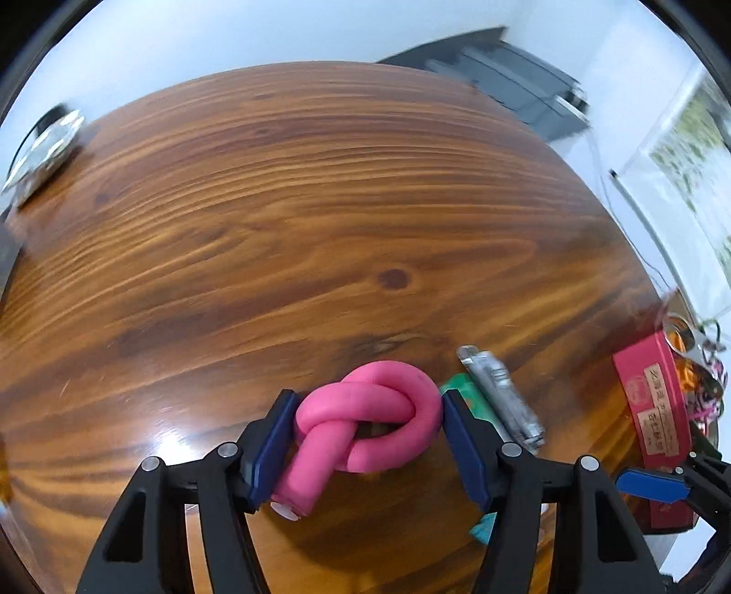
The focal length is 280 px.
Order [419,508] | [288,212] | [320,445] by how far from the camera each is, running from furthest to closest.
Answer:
[288,212], [419,508], [320,445]

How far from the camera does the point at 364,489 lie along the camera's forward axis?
0.114m

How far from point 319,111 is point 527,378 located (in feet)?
1.063

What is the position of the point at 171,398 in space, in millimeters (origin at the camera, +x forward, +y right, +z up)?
(112, -100, -39)

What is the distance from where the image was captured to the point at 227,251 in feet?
0.500

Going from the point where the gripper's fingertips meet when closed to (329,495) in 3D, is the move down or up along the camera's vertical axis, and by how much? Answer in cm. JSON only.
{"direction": "down", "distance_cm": 4.4}

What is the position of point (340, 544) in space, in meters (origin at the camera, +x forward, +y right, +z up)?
(0.100, -0.014, -0.103)

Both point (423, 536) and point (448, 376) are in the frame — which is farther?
point (448, 376)

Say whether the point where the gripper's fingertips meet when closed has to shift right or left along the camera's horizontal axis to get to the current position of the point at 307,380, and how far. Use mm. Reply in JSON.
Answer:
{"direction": "left", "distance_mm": 30}

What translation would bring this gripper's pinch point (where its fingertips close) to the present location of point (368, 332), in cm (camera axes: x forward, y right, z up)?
(1.7, -0.1, 2.9)

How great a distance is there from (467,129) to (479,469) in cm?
38.8

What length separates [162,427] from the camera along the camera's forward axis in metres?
0.105

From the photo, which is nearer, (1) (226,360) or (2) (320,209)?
(1) (226,360)

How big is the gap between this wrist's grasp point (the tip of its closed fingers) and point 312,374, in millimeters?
29

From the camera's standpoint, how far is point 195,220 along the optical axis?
15.8cm

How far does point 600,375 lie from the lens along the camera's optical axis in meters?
0.169

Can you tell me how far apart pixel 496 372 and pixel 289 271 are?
0.424 ft

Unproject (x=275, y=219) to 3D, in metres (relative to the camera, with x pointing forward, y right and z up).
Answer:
(0.169, -0.062, 0.067)

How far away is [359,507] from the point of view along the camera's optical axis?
110mm

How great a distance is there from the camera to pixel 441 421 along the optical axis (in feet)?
0.365

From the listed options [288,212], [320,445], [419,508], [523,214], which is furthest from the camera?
[523,214]

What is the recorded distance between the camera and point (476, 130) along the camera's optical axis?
301 millimetres

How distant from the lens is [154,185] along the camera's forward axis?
0.166 meters

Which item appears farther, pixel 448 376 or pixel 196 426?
pixel 448 376

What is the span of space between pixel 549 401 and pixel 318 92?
1.357 feet

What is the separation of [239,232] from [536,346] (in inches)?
8.22

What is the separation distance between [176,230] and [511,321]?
0.236m
